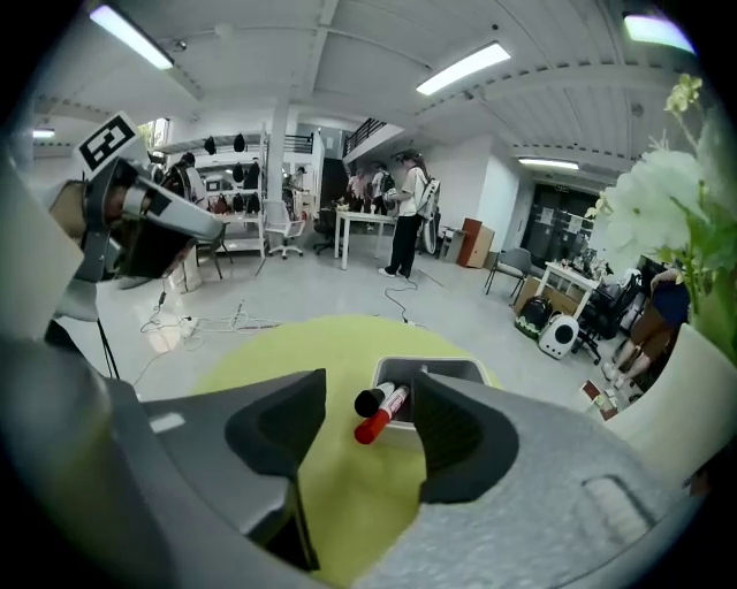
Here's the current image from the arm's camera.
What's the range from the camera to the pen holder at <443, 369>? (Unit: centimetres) approximately 19.2 cm
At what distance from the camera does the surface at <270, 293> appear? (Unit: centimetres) approximately 158.6 cm
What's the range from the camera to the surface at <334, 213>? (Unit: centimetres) approximately 305.3 cm
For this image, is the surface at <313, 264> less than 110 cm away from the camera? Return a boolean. false
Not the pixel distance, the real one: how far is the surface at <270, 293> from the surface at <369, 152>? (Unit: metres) approximately 5.311 m
